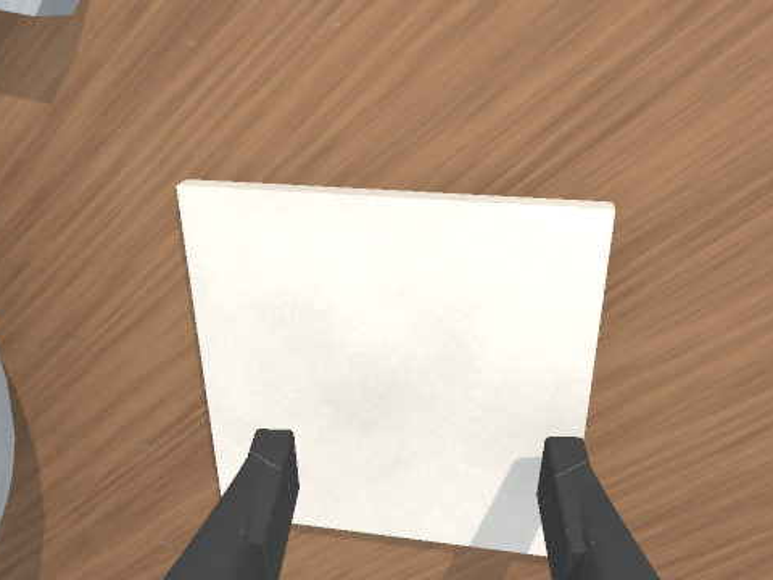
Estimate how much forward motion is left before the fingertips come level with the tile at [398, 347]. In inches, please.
0.5 inches in the pointing direction.
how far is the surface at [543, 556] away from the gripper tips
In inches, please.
Around 1.8 inches to the surface at [543, 556].
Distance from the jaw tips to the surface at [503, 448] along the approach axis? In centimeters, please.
I'd say 0.7 centimeters.
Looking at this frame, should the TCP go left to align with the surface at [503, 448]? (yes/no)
No
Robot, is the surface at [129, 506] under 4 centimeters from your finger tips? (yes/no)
No
